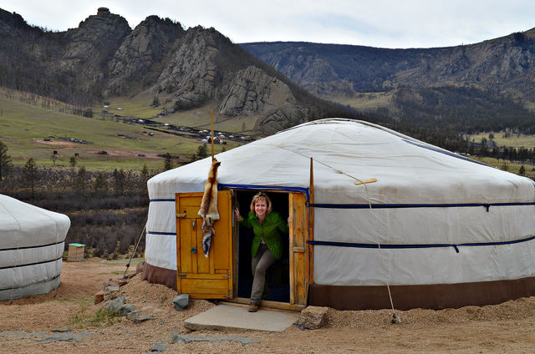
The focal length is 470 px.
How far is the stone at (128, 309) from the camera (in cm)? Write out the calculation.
Endpoints: (118, 314), (135, 305)
True size ≈ 24.8 cm
Size in pixels = √((135 − 118)² + (314 − 305)²) = 19 px
Depth = focal length × true size ÷ size in pixels = 470 × 24.8 ÷ 19 = 613.5 cm
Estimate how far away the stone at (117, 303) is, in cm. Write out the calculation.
Endpoints: (123, 296), (109, 312)
True size ≈ 28.6 cm
Size in pixels = √((123 − 109)² + (312 − 296)²) = 21 px
Depth = focal length × true size ÷ size in pixels = 470 × 28.6 ÷ 21 = 640.1 cm
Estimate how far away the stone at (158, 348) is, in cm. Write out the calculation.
Endpoints: (150, 349), (166, 348)
True size ≈ 15.7 cm
Size in pixels = √((166 − 150)² + (349 − 348)²) = 16 px
Depth = focal length × true size ÷ size in pixels = 470 × 15.7 ÷ 16 = 461.2 cm
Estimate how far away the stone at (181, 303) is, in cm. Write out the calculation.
Endpoints: (172, 300), (190, 300)
True size ≈ 22.6 cm
Size in pixels = 190 − 172 = 18 px
Depth = focal length × true size ÷ size in pixels = 470 × 22.6 ÷ 18 = 590.1 cm
